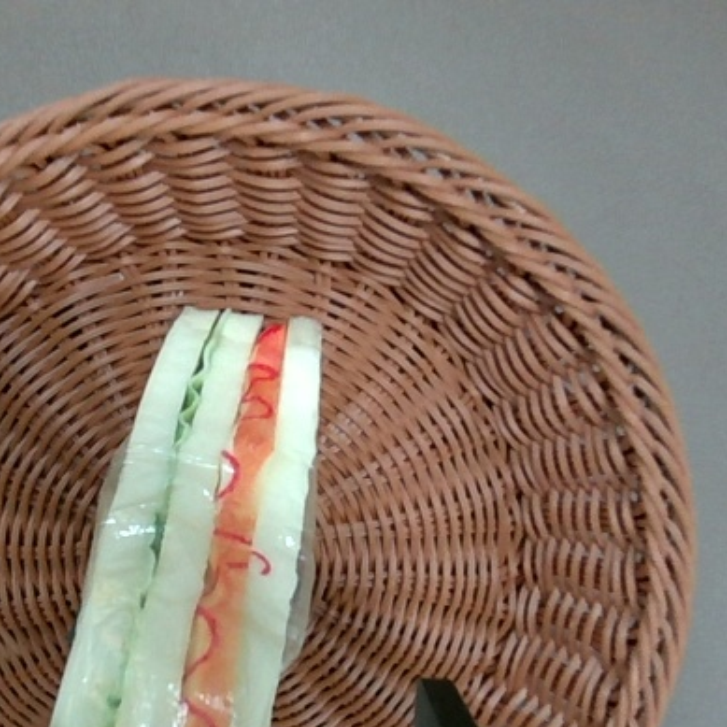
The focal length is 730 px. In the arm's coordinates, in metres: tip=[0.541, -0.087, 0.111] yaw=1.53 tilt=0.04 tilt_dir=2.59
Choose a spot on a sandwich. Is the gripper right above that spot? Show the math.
Sandwich: pixel (199, 598)
Where the gripper would land: (207, 690)
Gap right in the image ≈ -0.003 m
Gap up in the image ≈ 0.018 m
Image right, in the arm's axes = (cos(yaw), sin(yaw)) = (cos(1.53), sin(1.53)) = (0.041, 0.999)
Image up, in the arm's axes = (-sin(yaw), cos(yaw)) = (-0.999, 0.041)
Move = gap right * image right + gap up * image up = -0.003 * (0.041, 0.999) + 0.018 * (-0.999, 0.041) = (-0.018, -0.002) m
Target = tip + move = (0.541, -0.087) + (-0.018, -0.002) = (0.523, -0.089) m
Distance to move = sqrt((-0.018)^2 + (-0.002)^2) = 0.018 m
Lined up (within 0.02 m)? 0.018 < 0.02, so yes
